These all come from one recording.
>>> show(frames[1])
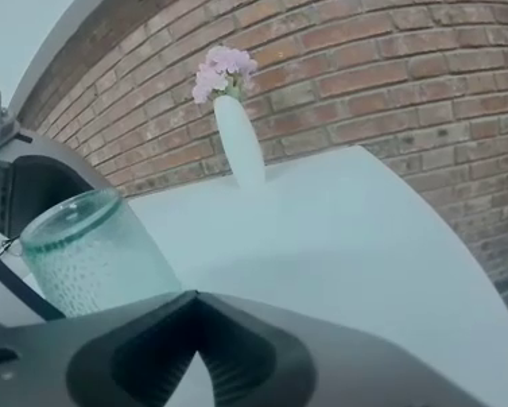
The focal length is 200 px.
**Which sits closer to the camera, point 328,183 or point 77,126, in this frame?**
The closer one is point 328,183.

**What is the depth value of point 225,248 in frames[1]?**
Its depth is about 283 millimeters.

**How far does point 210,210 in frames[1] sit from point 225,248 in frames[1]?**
I get 146 millimeters.

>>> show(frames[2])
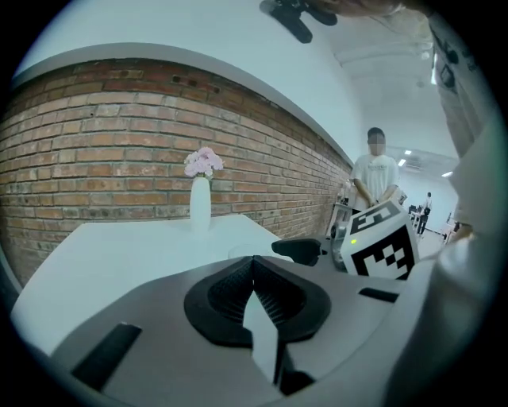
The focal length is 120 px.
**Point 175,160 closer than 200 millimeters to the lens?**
No.

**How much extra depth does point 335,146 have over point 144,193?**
Looks like 664 millimeters.

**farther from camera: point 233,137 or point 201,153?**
Point 233,137 is farther.

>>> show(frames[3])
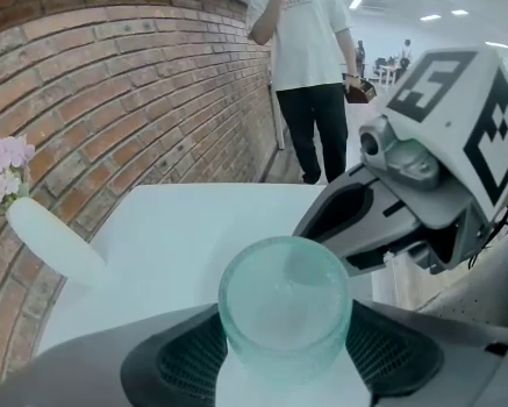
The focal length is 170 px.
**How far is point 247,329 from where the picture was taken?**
62 millimeters or so.

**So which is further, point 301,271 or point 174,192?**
I'd go with point 174,192.

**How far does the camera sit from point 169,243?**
Around 299 millimeters.

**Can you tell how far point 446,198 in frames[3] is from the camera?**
It's 53 millimeters away.

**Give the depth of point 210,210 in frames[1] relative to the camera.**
Somewhere near 412 millimeters.

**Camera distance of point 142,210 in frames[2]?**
Looks like 383 millimeters.

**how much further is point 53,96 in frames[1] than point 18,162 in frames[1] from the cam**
Estimated 487 millimeters.

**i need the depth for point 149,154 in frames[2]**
That's 359 millimeters.

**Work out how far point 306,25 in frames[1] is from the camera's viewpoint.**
About 390 millimeters from the camera.

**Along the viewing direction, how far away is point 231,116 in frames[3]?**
About 986 millimeters from the camera.

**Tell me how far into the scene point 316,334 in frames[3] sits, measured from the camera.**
55 millimeters or so.

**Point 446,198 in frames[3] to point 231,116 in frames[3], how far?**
Somewhere around 1082 millimeters.

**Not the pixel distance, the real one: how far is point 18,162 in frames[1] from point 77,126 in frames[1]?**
Straight line: 855 millimeters.

